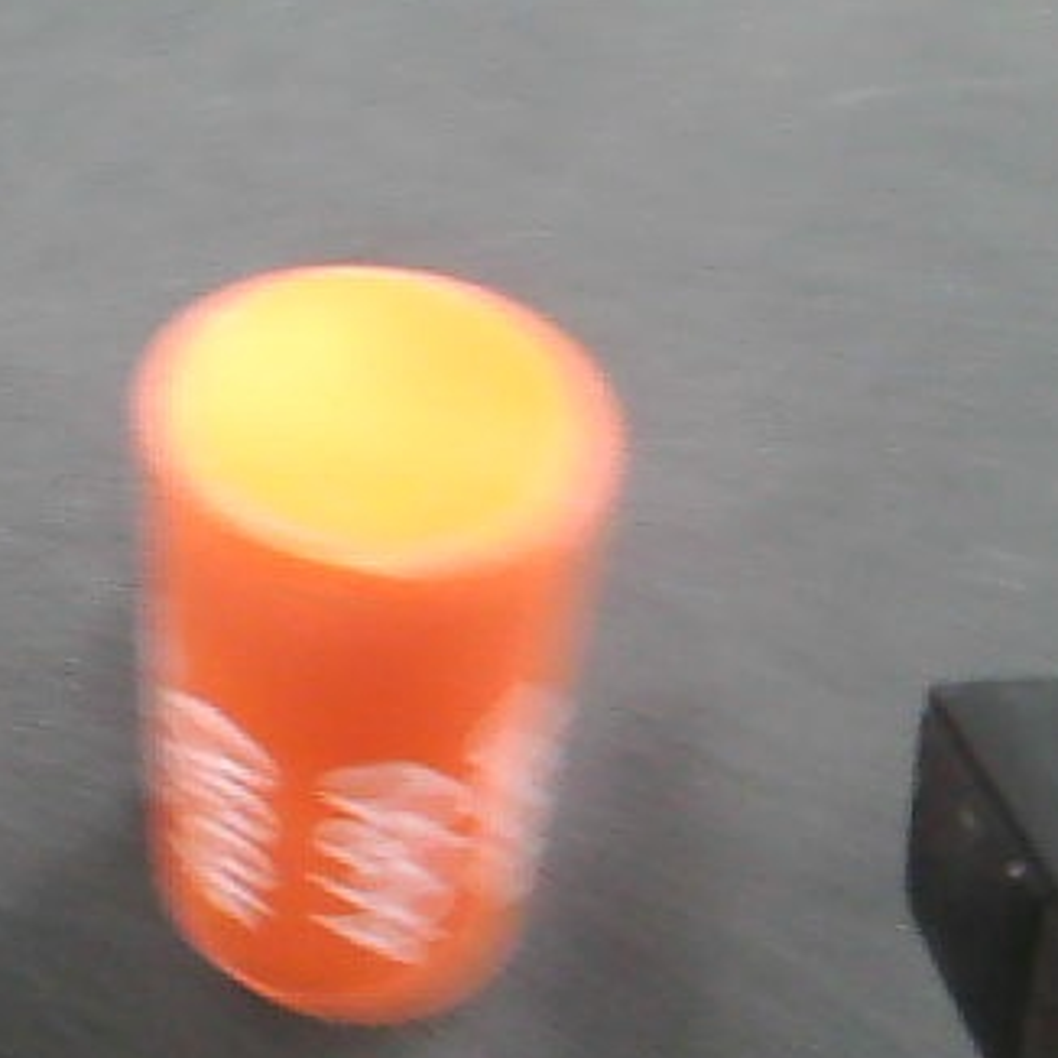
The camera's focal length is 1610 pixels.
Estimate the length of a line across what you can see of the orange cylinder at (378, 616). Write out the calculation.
True span ≈ 8.7 cm
Opposite edges: (378, 267), (378, 1020)
Span in the image = 1020 − 267 = 753 px
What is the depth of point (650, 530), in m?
0.249
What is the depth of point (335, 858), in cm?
17.1
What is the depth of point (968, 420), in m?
0.276
